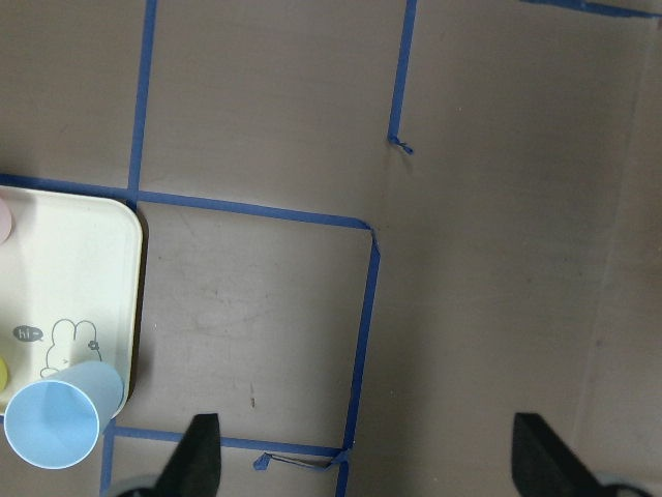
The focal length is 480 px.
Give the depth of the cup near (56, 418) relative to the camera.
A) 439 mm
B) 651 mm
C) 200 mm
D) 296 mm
A

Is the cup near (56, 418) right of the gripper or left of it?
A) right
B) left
B

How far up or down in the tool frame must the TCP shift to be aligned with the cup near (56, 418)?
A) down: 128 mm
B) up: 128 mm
A

